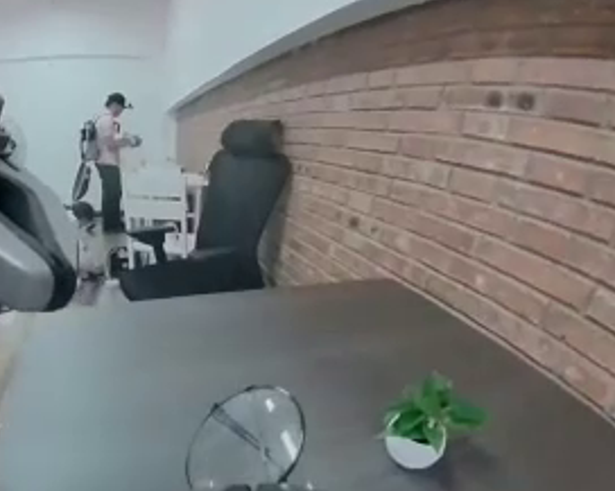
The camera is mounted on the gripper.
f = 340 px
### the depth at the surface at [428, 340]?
59.5 cm

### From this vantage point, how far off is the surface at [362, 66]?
102.2 cm

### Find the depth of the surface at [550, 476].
30.9 cm

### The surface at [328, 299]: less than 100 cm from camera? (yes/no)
yes

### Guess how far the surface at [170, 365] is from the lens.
41.5 cm

